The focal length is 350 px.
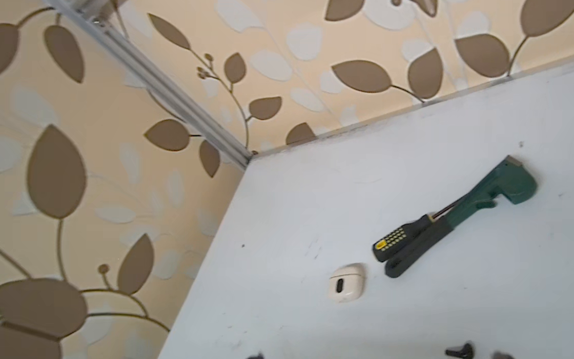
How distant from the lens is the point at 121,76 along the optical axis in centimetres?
82.8

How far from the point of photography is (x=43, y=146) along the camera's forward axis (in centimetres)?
72.0

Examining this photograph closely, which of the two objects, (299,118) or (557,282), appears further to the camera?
(299,118)

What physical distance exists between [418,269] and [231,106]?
582mm

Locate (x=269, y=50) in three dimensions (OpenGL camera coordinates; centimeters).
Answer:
(-2.5, 23.1, -68.6)

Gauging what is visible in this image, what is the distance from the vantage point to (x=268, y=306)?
58.5 centimetres

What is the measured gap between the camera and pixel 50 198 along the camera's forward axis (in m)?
0.71

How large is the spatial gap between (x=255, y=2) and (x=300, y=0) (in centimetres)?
8.1

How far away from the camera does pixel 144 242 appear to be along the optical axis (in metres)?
0.80

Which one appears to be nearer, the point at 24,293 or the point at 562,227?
the point at 562,227

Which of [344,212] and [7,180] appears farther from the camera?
[7,180]

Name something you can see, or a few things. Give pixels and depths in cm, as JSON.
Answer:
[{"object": "loose black earbud", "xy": [458, 353], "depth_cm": 33.0}, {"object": "cream-white case", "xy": [346, 283], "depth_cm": 47.0}]

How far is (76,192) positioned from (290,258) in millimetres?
407

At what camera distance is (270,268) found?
638mm

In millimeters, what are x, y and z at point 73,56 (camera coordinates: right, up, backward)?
(-381, 215, -773)

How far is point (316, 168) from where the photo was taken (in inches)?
28.26

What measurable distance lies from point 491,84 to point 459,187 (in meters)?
0.21

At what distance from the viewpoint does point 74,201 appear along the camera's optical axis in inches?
28.96
